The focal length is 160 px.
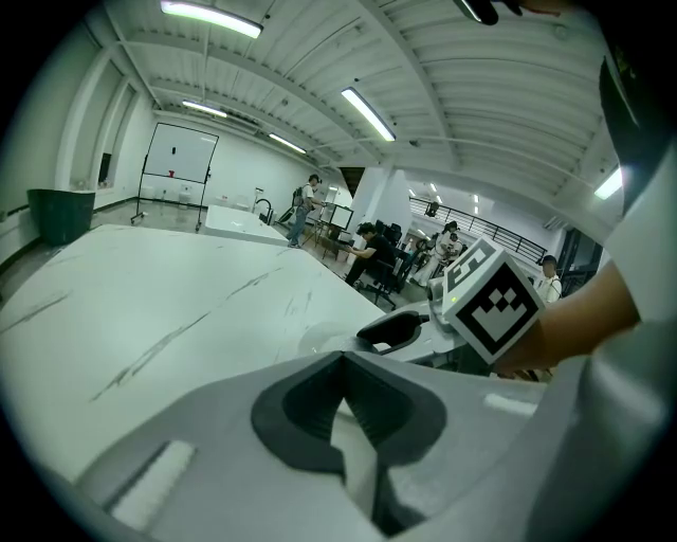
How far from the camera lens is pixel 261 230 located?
1685 millimetres

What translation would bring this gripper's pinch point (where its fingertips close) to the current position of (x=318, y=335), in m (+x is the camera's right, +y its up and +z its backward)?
(-0.041, -0.047, -0.126)

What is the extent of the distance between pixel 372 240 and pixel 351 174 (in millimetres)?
3624

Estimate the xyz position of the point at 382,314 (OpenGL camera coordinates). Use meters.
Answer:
(0.104, -0.108, -0.374)

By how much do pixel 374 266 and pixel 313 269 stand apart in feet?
6.219

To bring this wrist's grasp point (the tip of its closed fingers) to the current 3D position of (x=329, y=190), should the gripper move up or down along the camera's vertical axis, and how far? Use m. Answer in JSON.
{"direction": "up", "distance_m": 2.867}

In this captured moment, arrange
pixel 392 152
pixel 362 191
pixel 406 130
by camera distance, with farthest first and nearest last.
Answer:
pixel 362 191
pixel 392 152
pixel 406 130

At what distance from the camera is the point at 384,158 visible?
3.514m

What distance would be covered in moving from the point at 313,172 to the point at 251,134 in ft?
7.919

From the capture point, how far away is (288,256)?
0.522 metres

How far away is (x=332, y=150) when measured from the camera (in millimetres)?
4247

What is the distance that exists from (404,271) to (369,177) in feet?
9.978

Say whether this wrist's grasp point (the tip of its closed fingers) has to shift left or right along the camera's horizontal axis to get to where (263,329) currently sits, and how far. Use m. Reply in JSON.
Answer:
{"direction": "left", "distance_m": 0.114}

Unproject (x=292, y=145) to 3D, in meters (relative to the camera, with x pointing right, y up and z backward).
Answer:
(-1.393, 3.685, -3.879)

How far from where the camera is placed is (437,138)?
1.783m

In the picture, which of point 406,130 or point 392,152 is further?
point 392,152

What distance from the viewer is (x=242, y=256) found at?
1.263 feet

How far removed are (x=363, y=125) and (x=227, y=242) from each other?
3.658m

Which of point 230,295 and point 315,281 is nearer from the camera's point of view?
point 230,295

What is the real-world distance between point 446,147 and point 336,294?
121.04 inches

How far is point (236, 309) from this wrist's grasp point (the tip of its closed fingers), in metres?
0.193

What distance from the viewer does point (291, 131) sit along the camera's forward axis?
3.422 m

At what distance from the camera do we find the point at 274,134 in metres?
3.432

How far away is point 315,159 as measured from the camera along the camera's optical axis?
15.890 feet

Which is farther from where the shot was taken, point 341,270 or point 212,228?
point 341,270

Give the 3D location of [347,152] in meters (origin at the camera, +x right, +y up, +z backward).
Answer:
(0.227, 3.513, -4.117)

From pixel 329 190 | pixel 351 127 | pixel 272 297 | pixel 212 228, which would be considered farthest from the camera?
pixel 329 190
